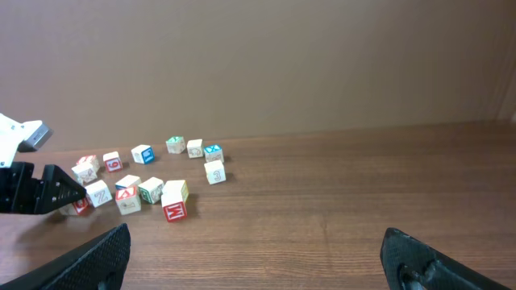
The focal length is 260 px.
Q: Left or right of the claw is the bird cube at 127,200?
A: left
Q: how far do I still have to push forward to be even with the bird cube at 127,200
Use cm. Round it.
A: 26
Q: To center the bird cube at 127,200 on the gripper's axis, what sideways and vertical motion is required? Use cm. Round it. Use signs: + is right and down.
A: (-20, 18)
